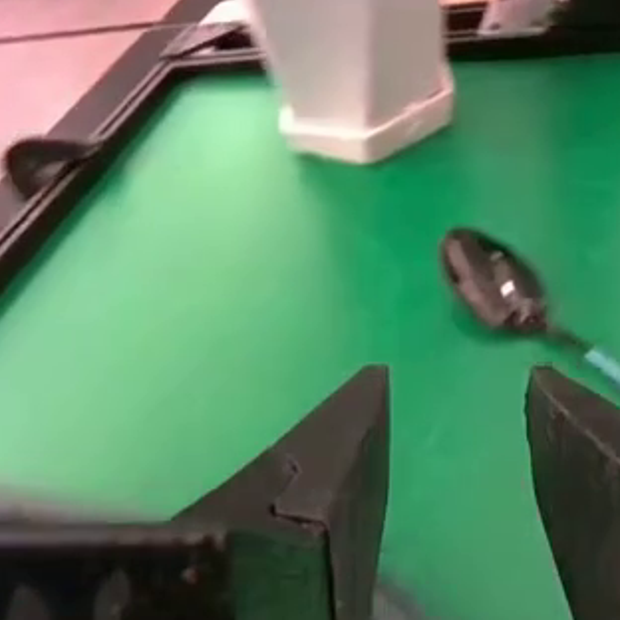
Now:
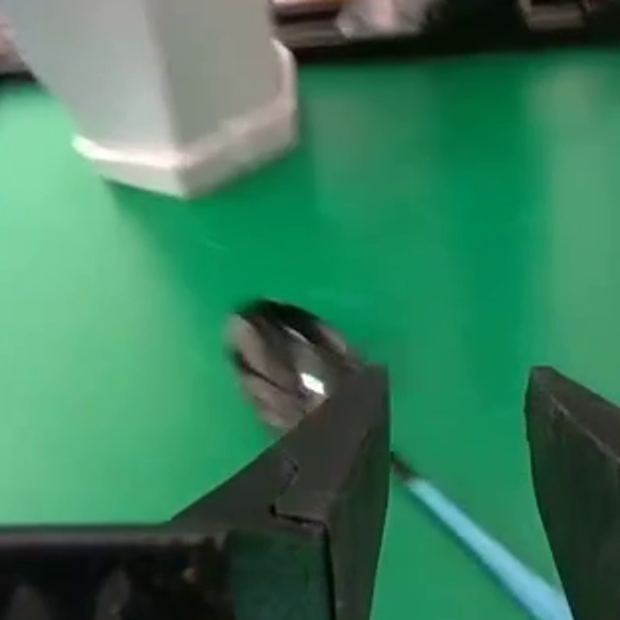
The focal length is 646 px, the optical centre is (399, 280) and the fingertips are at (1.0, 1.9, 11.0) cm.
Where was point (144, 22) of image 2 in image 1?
[363, 26]
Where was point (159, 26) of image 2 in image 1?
[373, 28]
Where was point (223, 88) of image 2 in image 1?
[406, 76]
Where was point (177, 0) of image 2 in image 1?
[387, 8]
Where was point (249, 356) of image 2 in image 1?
[459, 267]
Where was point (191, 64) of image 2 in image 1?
[388, 57]
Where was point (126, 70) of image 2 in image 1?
[339, 62]
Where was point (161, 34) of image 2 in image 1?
[373, 35]
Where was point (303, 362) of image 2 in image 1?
[500, 275]
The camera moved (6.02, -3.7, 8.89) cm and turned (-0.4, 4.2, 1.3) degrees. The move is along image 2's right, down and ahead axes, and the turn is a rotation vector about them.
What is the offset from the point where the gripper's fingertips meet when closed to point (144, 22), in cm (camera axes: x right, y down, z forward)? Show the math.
Same point in image 1: (363, 26)
Lens distortion: small
With the camera's turn undone = (363, 26) rotated by (0.4, -4.2, -1.3) degrees = (309, 20)
Parallax in x = 309 - 144 = 165 px
Pixels from centre = 309 - 399 = -90 px
Depth = (focal length * move right - pixels from centre * move ahead) / parallax = (646 * 6.02 - (-90) * 8.89) / 165 = (3888.92 - (-800.1)) / 165 = 4689.02 / 165 = 28.4 cm
Right of the camera = (x - centre x) * depth / focal length = (144 - 399) * 28.4 / 646 = -11.2 cm
Down from the camera = (y - centre y) * depth / focal length = (22 - 280) * 28.4 / 646 = -11.3 cm
Offset = (right, down, depth) - fingertips = (-11.2, -11.3, 28.4) - (1.0, 1.9, 11.0) = (-12.2, -13.2, 17.4) cm
If I closed now, would that point be between the fingertips? no
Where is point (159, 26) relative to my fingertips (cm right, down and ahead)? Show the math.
Same point in image 1: (373, 28)
Lens distortion: small
With the camera's turn undone = (373, 28) rotated by (0.4, -4.2, -1.3) degrees = (319, 22)
Parallax in x = 319 - 159 = 160 px
Pixels from centre = 319 - 399 = -80 px
Depth = (focal length * move right - pixels from centre * move ahead) / parallax = (646 * 6.02 - (-80) * 8.89) / 160 = (3888.92 - (-711.2)) / 160 = 4600.12 / 160 = 28.8 cm
Right of the camera = (x - centre x) * depth / focal length = (159 - 399) * 28.8 / 646 = -10.7 cm
Down from the camera = (y - centre y) * depth / focal length = (26 - 280) * 28.8 / 646 = -11.3 cm
Offset = (right, down, depth) - fingertips = (-10.7, -11.3, 28.8) - (1.0, 1.9, 11.0) = (-11.7, -13.2, 17.8) cm
If I closed now, would that point be between the fingertips? no
